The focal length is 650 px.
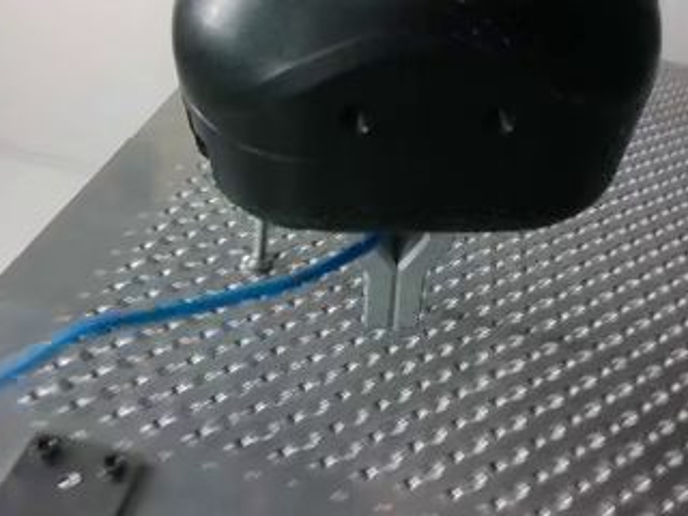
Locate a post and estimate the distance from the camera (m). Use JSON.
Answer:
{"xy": [261, 246], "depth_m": 0.397}

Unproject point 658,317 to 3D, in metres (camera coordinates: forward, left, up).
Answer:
(0.418, -0.200, -0.038)

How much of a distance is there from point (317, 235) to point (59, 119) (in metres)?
1.352

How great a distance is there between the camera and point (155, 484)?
280 mm

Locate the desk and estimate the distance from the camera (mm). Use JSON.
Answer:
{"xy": [577, 411], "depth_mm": 346}

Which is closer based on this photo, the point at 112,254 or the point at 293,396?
the point at 293,396

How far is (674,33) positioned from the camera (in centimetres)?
117.2

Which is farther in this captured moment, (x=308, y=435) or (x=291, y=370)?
(x=291, y=370)

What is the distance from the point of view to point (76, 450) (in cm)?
28.3

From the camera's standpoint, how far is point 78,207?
1.394ft

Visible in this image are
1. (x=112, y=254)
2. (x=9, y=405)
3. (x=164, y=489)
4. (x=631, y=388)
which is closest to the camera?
(x=164, y=489)

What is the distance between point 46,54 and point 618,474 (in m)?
1.507

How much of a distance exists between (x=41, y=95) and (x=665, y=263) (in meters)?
1.472

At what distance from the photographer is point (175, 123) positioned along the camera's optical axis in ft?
1.726

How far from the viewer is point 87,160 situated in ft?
5.357

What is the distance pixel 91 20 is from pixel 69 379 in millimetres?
1284

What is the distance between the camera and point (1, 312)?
345mm

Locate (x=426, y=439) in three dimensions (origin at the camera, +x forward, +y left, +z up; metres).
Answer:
(0.319, -0.041, -0.089)

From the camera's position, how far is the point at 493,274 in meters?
0.430
